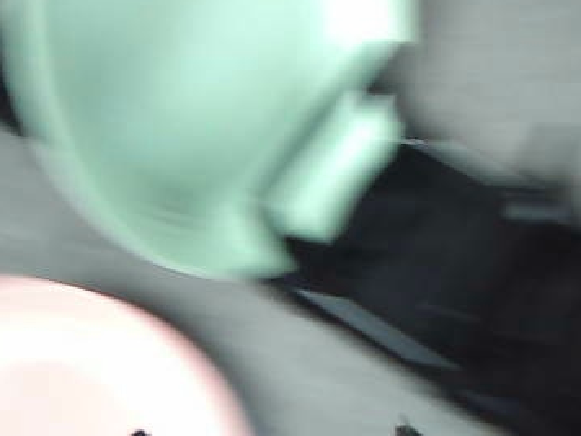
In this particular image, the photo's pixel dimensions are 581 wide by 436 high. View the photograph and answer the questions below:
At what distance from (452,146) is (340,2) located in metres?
0.095

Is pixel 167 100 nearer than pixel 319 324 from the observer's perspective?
Yes

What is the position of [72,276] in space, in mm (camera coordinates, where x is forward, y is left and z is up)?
(377, 113, -30)

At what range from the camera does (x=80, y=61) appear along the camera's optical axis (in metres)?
0.290

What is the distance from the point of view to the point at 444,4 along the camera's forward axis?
0.446 metres

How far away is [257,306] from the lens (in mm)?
361

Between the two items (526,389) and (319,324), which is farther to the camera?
(319,324)

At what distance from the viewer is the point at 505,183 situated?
1.227ft

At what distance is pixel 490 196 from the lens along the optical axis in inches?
14.61

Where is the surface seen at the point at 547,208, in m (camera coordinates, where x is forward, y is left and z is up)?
(0.348, -0.119, 0.004)

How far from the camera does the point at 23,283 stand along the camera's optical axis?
35.2cm

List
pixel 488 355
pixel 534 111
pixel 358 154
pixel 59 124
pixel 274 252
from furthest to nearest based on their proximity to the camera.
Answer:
pixel 534 111
pixel 358 154
pixel 274 252
pixel 488 355
pixel 59 124

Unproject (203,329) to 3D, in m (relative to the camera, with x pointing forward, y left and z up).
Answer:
(0.357, 0.043, -0.055)

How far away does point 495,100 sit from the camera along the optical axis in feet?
1.349

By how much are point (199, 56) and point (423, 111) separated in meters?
0.134

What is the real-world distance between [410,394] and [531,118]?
0.550ft

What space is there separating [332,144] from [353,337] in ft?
0.320

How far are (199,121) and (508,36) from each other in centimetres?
19.7

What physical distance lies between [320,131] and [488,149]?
0.092 metres

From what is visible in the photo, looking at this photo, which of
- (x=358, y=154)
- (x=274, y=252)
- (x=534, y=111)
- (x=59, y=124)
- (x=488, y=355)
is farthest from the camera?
(x=534, y=111)

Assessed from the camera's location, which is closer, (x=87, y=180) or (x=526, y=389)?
(x=87, y=180)

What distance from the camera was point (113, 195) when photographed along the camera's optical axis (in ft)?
0.965

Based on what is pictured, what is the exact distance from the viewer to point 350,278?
35.7cm
